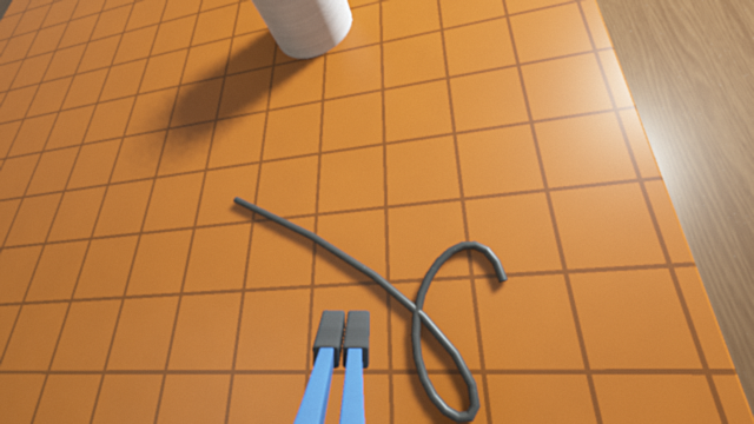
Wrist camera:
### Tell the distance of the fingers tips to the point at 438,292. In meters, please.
It's 0.09 metres.

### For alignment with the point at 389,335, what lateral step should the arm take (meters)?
Probably 0.02 metres to the right.

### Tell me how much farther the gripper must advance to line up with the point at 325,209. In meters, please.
Looks like 0.12 metres.

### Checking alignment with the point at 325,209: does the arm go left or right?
It's left for the point at 325,209.

